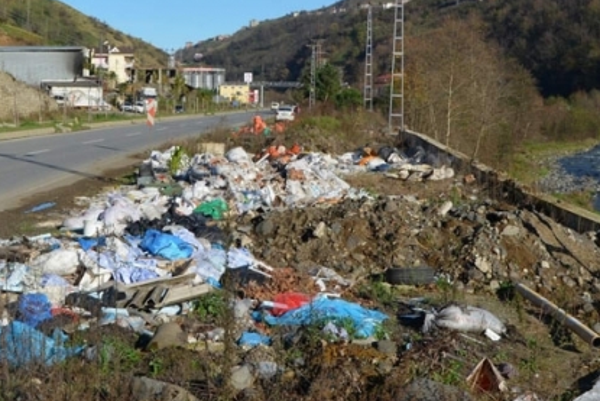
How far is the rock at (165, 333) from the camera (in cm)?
716.8
